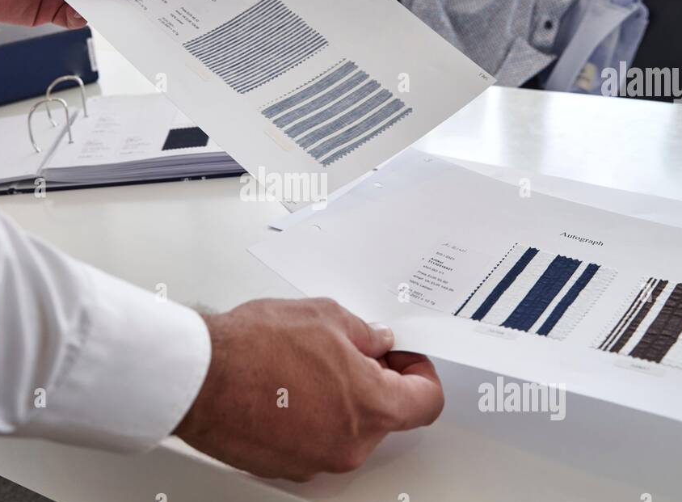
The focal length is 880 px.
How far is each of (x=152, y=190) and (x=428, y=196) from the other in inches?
13.3

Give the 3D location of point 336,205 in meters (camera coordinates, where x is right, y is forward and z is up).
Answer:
(0.00, 0.77, 0.04)

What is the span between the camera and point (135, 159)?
976 millimetres

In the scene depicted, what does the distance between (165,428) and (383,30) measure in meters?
0.48

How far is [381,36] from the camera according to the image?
32.7 inches

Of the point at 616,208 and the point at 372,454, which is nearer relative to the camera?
the point at 372,454

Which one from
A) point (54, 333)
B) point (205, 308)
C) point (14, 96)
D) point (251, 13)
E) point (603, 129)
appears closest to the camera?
point (54, 333)

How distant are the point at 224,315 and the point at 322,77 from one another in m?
0.33

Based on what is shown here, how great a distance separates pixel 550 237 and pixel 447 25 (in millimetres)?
1027

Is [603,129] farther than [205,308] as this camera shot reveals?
Yes

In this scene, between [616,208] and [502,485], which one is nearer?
[502,485]

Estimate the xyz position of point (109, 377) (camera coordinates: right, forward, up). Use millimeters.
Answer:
(-124, 469, -68)

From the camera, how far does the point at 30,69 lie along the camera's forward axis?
131cm

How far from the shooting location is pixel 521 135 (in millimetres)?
1051

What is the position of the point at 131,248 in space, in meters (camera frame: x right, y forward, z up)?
(-0.20, 0.82, 0.00)

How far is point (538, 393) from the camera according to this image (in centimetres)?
58

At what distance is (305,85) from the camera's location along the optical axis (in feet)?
2.57

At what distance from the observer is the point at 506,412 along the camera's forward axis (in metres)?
0.57

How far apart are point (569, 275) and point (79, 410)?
1.18 feet

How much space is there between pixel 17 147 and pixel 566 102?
2.35 feet

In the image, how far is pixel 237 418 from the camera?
499 millimetres

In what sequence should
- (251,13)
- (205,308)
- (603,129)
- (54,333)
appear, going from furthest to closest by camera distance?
(603,129) > (251,13) > (205,308) > (54,333)

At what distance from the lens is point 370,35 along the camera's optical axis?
83 cm
